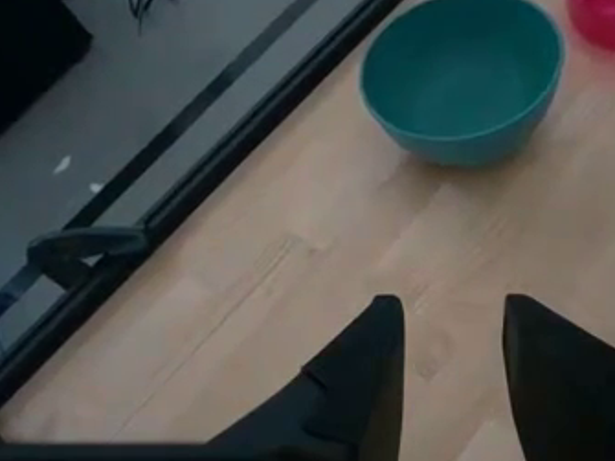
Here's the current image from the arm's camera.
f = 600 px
distance from camera to the point at (301, 37) - 183.0 cm
distance between the point at (301, 37) and the point at (156, 160) - 56.6 cm
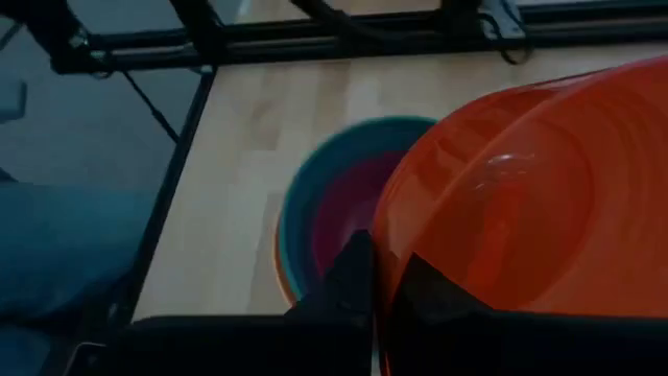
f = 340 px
distance from camera to the point at (338, 43) - 50.0 cm
distance between the point at (262, 96) and the point at (227, 250) - 22.8 cm
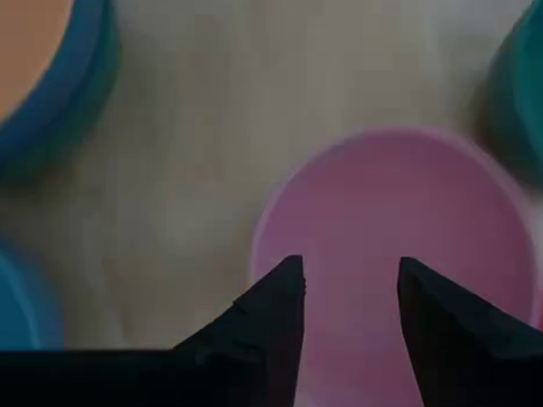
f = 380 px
distance from camera to the point at (41, 119) - 17.1 cm
distance between the point at (312, 272) and the point at (499, 41) - 22.0 cm
